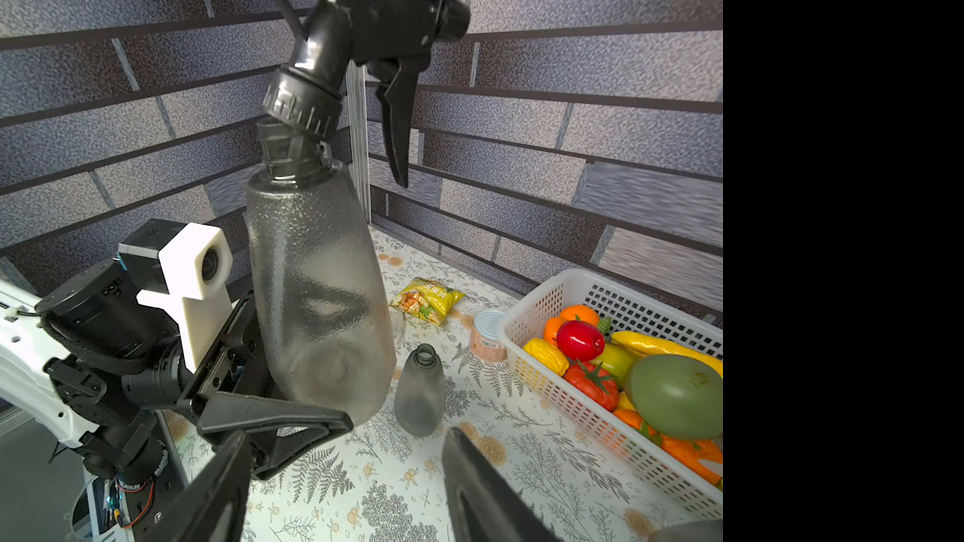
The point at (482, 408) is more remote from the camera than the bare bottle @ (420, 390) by 88 mm.
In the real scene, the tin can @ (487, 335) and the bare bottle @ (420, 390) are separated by 202 mm, point to point.
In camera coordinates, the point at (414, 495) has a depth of 437 mm.
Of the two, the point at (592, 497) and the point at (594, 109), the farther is the point at (594, 109).
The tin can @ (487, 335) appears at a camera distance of 571 mm.
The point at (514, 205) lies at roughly 685 mm from the camera.
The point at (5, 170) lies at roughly 441 mm from the camera.
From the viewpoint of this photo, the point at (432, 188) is 815 mm away.
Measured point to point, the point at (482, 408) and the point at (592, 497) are 162 mm apart.
